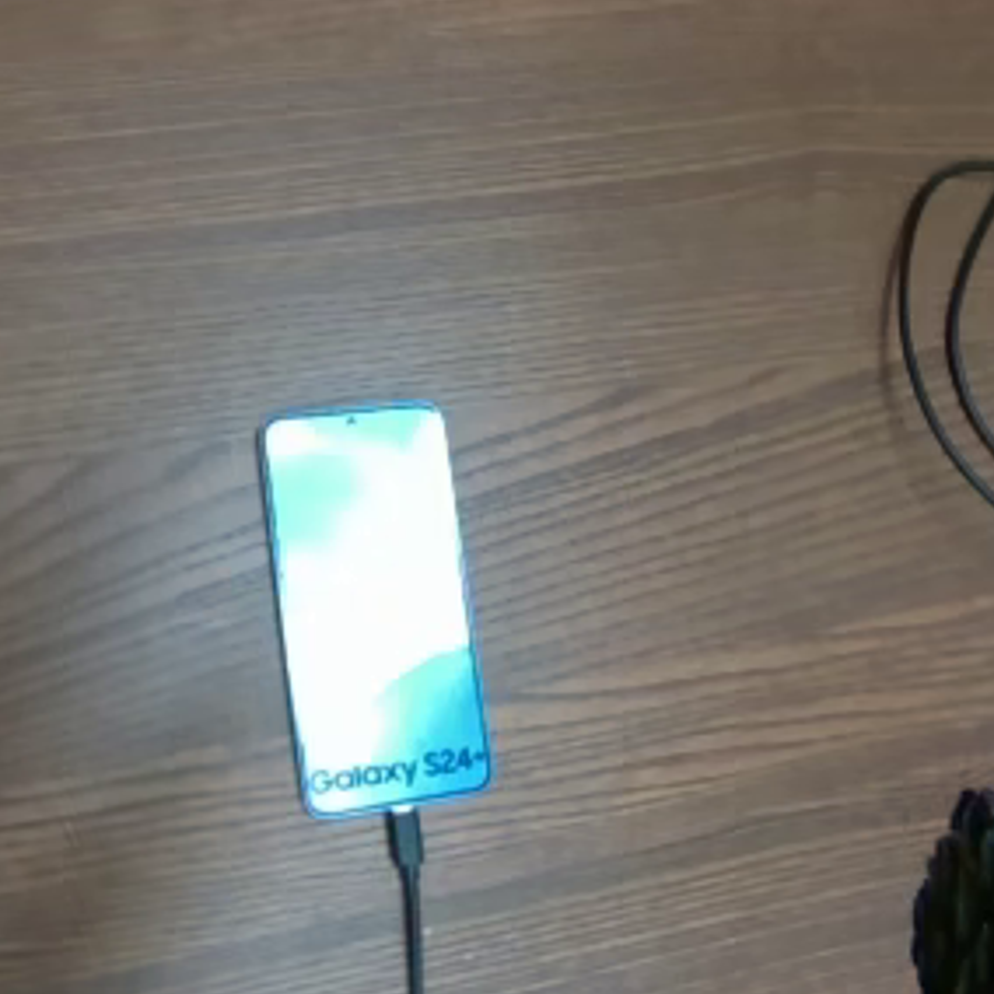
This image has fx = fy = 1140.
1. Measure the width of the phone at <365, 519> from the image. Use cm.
roughly 7.4 centimetres
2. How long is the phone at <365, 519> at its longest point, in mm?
Maybe 156 millimetres.
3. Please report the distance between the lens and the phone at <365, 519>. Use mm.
Around 459 millimetres.
